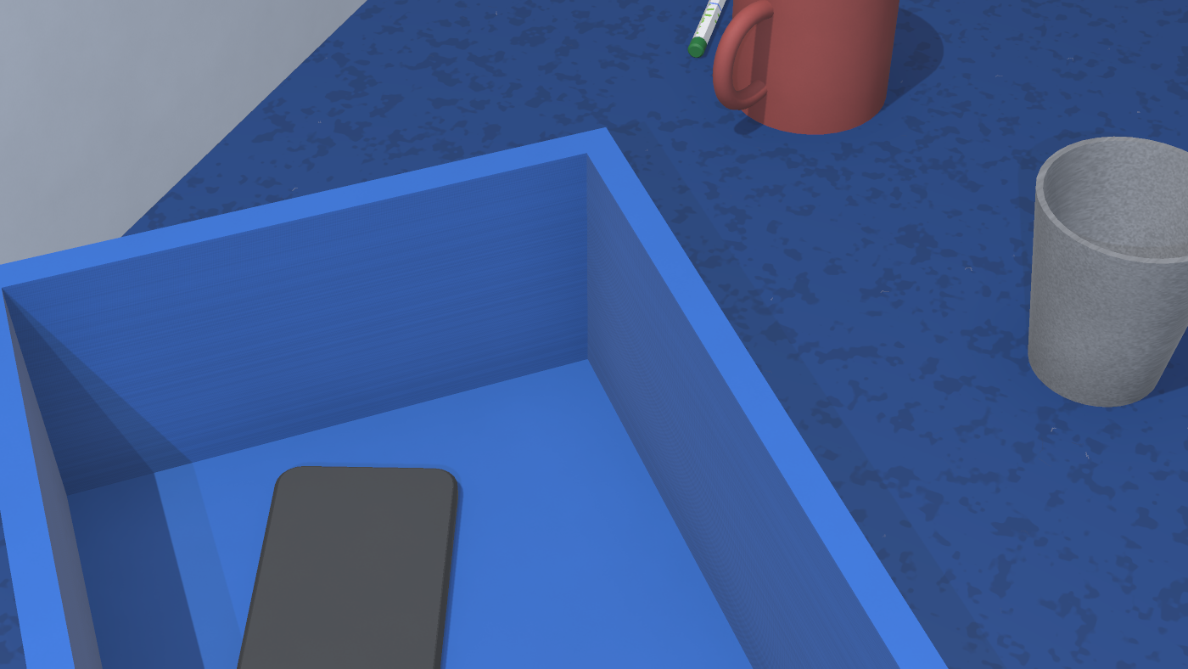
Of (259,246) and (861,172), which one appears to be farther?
(861,172)

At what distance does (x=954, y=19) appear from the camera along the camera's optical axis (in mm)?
997

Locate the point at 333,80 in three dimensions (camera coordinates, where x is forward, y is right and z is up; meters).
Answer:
(0.955, -0.142, 0.139)

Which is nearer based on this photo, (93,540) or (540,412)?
(93,540)

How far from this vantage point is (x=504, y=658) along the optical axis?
0.672 metres

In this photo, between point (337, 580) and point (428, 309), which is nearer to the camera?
point (337, 580)

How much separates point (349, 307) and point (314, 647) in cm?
14.1

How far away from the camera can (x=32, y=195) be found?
0.912m

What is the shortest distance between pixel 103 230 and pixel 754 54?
1.232 feet

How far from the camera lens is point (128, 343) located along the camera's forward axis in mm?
691

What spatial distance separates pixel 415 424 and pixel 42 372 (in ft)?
0.526

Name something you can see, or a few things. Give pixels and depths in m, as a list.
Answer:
- cup (1101, 294): 0.720 m

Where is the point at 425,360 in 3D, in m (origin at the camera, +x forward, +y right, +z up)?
(0.756, -0.073, -0.011)

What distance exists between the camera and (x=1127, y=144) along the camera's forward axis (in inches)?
29.87

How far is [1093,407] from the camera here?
2.538ft

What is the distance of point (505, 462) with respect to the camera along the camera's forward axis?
746 mm

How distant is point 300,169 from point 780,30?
254 mm

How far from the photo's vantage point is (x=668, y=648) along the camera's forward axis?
2.216ft
